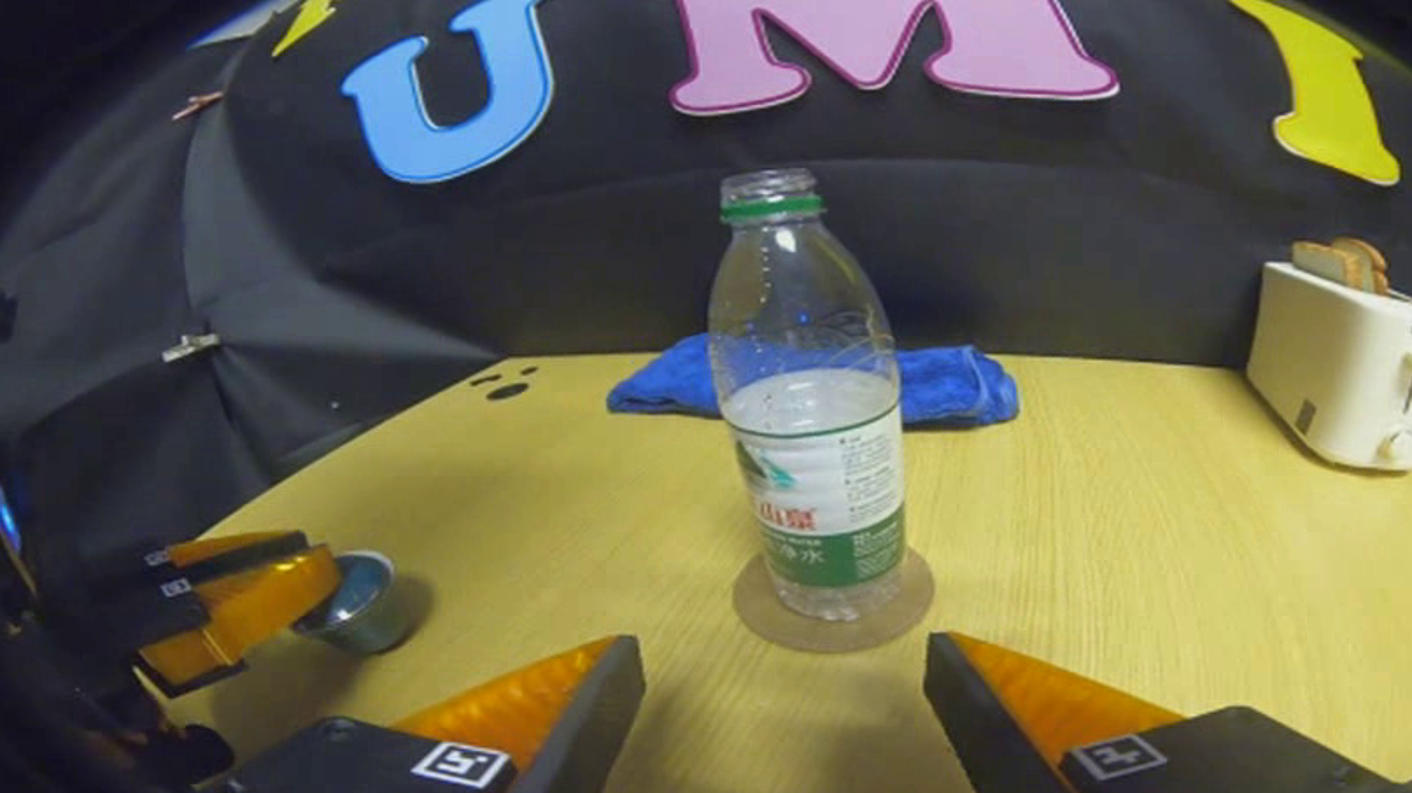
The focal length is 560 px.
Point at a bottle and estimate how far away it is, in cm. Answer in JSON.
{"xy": [801, 349], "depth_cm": 16.7}
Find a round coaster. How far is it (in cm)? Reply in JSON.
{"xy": [778, 624], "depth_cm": 23.9}
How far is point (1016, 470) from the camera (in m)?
0.345
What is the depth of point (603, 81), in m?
0.398
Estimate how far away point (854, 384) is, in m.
0.175
